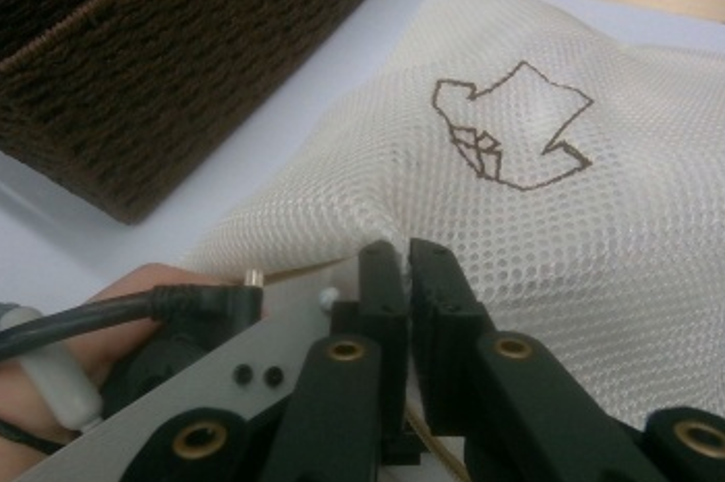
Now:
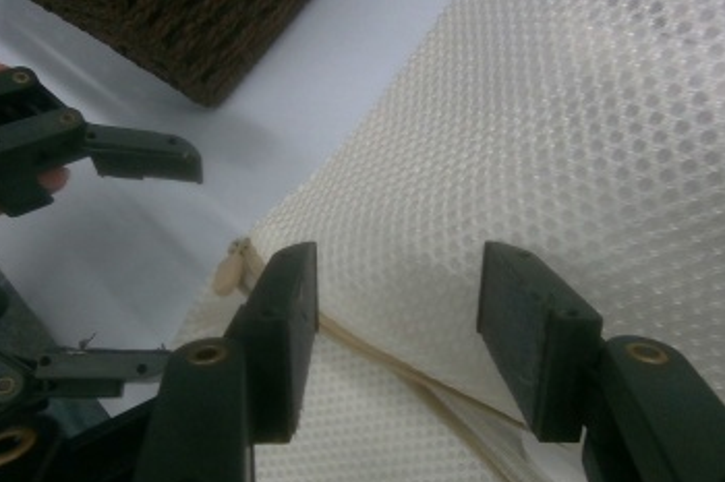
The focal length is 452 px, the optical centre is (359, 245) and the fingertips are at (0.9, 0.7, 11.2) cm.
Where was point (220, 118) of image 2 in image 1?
[138, 235]
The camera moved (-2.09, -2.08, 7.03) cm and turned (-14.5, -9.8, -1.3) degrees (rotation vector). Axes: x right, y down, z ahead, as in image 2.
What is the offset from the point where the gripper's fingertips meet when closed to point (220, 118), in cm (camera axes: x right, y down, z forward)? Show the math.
In image 1: (138, 235)
Lens distortion: small
Corrected for the turn = (138, 235) rotated by (14.5, 9.8, 1.3) degrees = (223, 118)
Shift in x = 223 - 220 = 3 px, too small to triangulate
Depth by eye ≈ 22.9 cm
Right of the camera = (x - centre x) × depth / focal length = (220 - 359) × 22.9 / 452 = -7.0 cm
Down from the camera = (y - centre y) × depth / focal length = (118 - 245) × 22.9 / 452 = -6.4 cm
Offset = (right, down, depth) - fingertips = (-7.0, -6.4, 22.9) - (0.9, 0.7, 11.2) = (-7.9, -7.1, 11.7) cm
Would closing now pinch that exact spot? no
